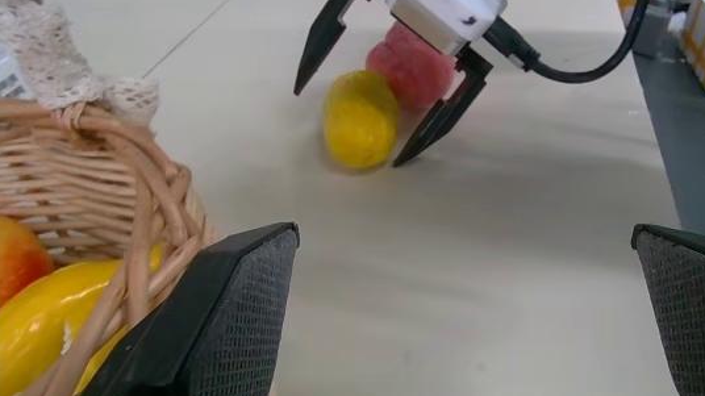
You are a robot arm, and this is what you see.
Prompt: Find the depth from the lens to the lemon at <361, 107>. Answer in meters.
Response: 0.305 meters.

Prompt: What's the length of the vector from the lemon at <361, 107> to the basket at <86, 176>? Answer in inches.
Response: It comes to 5.8 inches.

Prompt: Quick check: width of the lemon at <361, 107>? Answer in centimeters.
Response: Around 4.3 centimeters across.

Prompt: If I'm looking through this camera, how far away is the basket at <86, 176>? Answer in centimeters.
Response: That's 20.2 centimeters.

